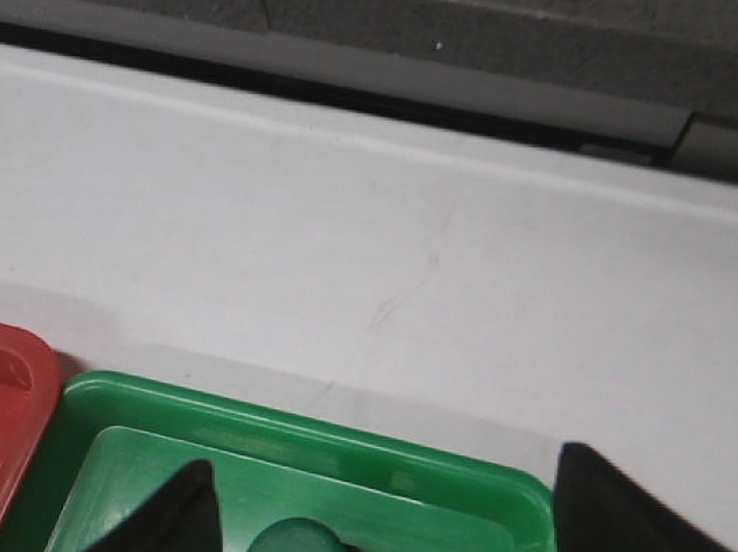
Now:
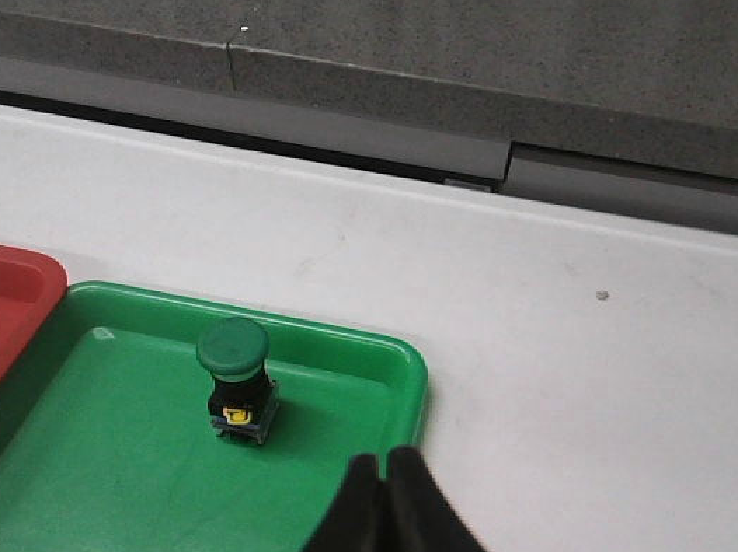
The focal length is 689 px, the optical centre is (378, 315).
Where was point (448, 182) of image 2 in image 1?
[586, 150]
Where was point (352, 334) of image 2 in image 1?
[458, 464]
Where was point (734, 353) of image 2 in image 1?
out of view
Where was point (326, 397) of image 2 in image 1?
[424, 545]
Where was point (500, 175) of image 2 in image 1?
[668, 142]
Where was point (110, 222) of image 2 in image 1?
[114, 237]
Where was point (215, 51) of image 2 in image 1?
out of view
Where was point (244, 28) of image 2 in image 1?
out of view
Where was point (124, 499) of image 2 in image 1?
out of view
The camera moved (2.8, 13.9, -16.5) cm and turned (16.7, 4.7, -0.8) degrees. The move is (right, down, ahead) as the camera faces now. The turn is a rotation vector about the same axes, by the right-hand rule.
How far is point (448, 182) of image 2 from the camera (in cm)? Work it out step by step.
Match in image 1: (586, 150)
Lens distortion: small
Corrected for the turn = (586, 150) rotated by (-16.7, -4.7, 0.8) degrees = (522, 358)
Shift in y = 358 - 182 = 176 px
Pixels from centre = 358 - 315 = 43 px
Depth = (focal length × move down - pixels from centre × move ahead) / shift = (689 × 13.9 - 43 × (-16.5)) / 176 = (9577.1 - (-709.5)) / 176 = 10286.6 / 176 = 58.4 cm
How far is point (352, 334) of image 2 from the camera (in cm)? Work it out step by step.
Match in image 1: (458, 464)
Lens distortion: small
Corrected for the turn = (458, 464) rotated by (-16.7, -4.7, 0.8) degrees = (403, 695)
Shift in y = 695 - 334 = 361 px
Pixels from centre = 695 - 315 = 380 px
Depth = (focal length × move down - pixels from centre × move ahead) / shift = (689 × 13.9 - 380 × (-16.5)) / 361 = (9577.1 - (-6270)) / 361 = 15847.1 / 361 = 43.9 cm
